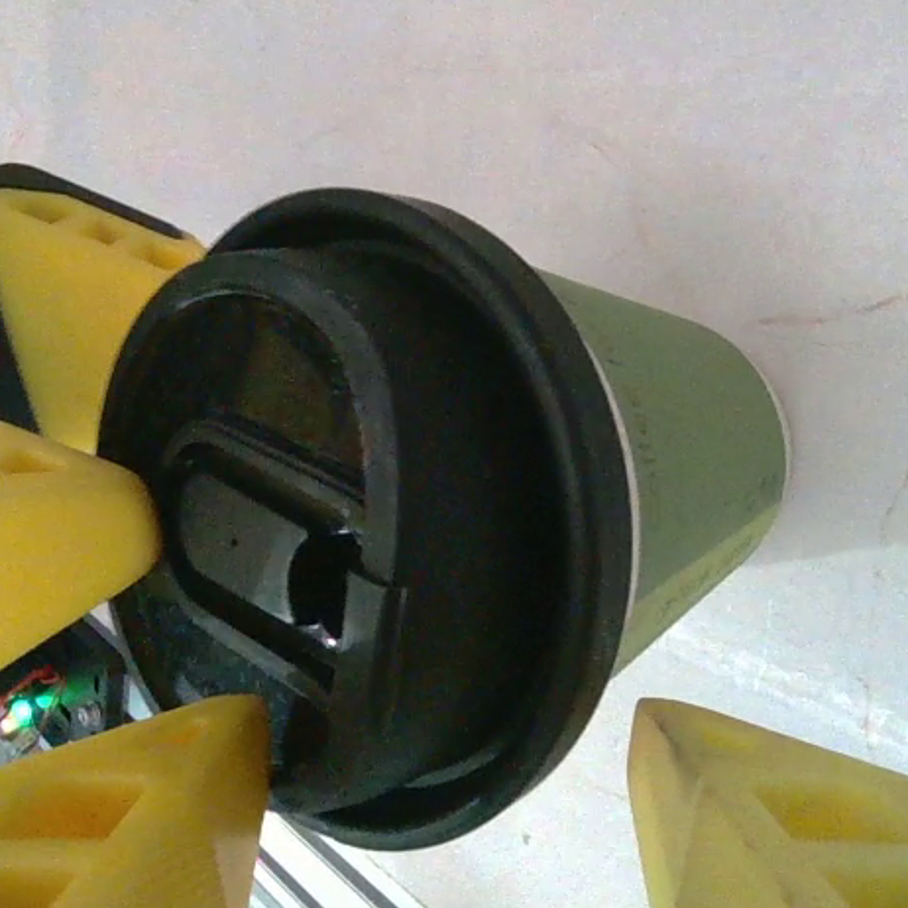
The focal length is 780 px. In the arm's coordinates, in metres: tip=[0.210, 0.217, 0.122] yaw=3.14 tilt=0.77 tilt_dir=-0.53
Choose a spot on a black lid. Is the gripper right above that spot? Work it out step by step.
Black lid: at (358, 411)
Going straight down, the gripper lands at: (451, 736)
Offset right in the picture ≈ 0.004 m
Offset up in the picture ≈ 0.040 m
Picture right, in the arm's axes = (cos(yaw), sin(yaw)) = (cos(3.14), sin(3.14)) = (-1.000, 0.002)
Picture up, in the arm's axes = (-sin(yaw), cos(yaw)) = (-0.002, -1.000)
Move = offset right × picture right + offset up × picture up = 0.004 × (-1.000, 0.002) + 0.040 × (-0.002, -1.000) = (-0.004, -0.040) m
Target = tip + move = (0.210, 0.217) + (-0.004, -0.040) = (0.206, 0.177) m
Distance to move = √((-0.004)² + (-0.040)²) = 0.040 m
Lined up (within 0.02 m)? 0.040 ≥ 0.02, so no
